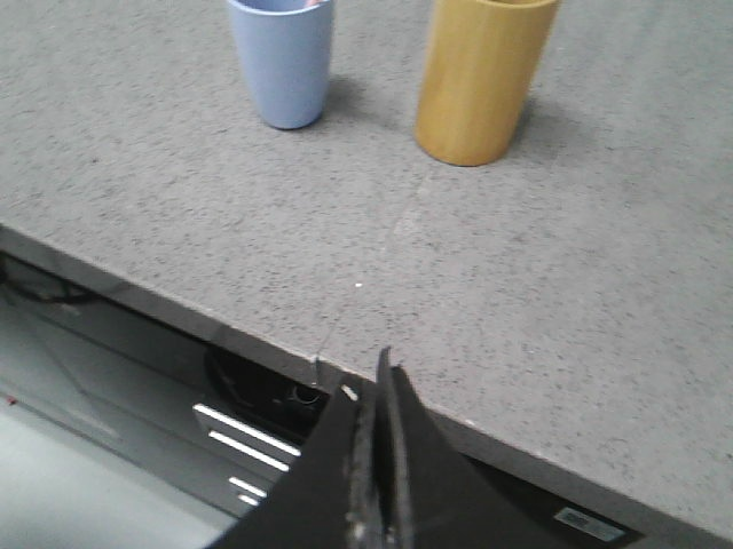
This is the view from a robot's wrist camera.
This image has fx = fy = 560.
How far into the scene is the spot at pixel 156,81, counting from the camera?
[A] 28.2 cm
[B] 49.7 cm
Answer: B
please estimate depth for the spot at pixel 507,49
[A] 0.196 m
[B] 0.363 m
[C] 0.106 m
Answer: B
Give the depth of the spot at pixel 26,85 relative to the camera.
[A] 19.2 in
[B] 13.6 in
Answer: A
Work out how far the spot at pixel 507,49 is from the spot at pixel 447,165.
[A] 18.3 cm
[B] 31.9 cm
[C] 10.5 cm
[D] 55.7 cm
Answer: C
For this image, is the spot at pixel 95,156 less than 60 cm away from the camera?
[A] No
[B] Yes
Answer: B
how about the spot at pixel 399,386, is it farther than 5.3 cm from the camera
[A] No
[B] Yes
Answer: B
